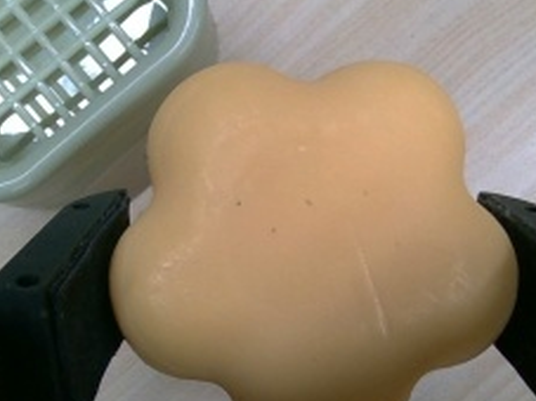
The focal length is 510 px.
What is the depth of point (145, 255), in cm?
6.9
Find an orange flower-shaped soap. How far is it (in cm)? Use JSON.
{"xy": [312, 277], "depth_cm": 6.8}
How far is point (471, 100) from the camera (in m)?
0.17
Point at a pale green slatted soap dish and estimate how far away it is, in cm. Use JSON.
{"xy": [12, 48], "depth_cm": 15.1}
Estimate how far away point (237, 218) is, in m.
0.07
